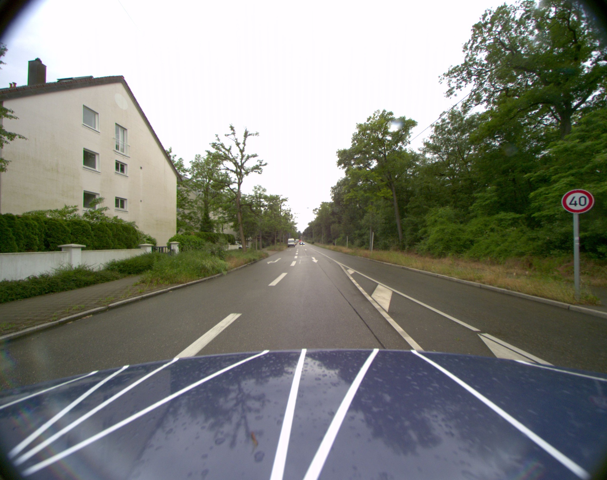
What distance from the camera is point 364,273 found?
35.9 ft

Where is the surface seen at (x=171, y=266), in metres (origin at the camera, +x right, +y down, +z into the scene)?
(-5.22, 0.94, 8.36)

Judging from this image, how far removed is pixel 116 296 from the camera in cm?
638

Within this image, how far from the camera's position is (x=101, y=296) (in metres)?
6.41

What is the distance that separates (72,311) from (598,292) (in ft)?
52.7

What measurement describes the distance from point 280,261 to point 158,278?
10566 millimetres

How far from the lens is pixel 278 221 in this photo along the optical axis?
1579 inches

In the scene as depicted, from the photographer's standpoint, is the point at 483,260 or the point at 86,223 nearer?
the point at 86,223

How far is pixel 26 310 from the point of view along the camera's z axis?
5216mm

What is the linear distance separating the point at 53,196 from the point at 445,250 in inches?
1028

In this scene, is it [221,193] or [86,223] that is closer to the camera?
[86,223]

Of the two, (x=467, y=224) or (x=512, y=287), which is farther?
(x=467, y=224)

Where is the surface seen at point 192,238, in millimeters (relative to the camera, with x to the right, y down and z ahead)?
(-8499, -296, 16129)

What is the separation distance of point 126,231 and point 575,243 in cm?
2134

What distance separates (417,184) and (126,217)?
1105 inches

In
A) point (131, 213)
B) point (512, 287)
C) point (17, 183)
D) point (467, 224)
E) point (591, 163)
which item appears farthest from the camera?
point (467, 224)

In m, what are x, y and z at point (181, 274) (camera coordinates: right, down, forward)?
(-4.61, 1.19, 7.97)

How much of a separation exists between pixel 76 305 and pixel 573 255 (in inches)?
782

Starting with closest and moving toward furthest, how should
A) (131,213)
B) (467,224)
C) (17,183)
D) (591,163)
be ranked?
(591,163)
(17,183)
(131,213)
(467,224)

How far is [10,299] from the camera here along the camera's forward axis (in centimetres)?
564

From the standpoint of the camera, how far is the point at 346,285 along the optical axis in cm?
786

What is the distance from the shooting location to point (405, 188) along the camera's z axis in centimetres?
3720

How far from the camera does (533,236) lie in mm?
12123
